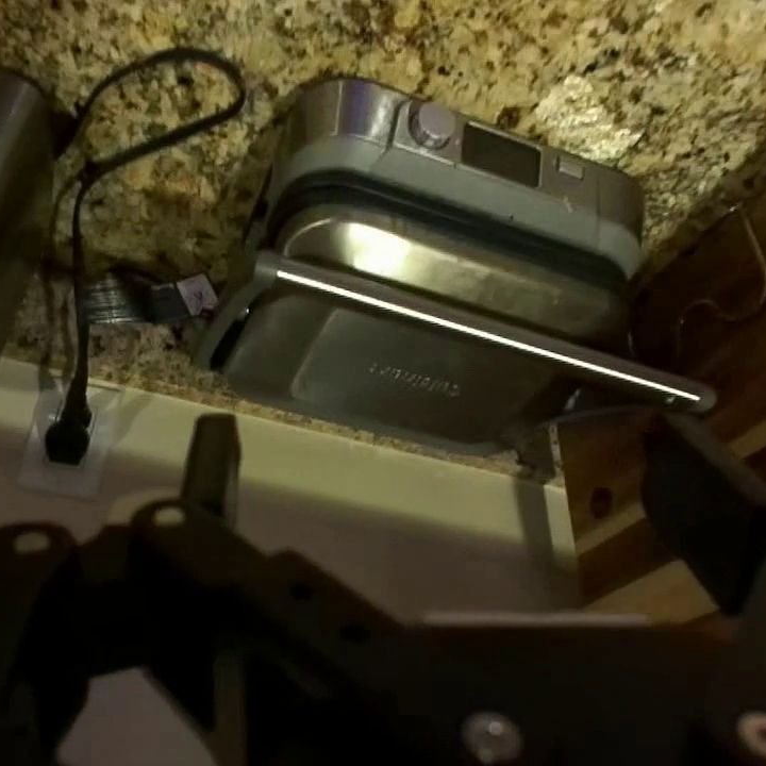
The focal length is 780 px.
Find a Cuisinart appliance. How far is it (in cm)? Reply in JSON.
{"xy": [420, 320], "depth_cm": 49.5}
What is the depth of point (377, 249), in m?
0.54
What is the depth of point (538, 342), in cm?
52.5
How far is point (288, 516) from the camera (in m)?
0.73
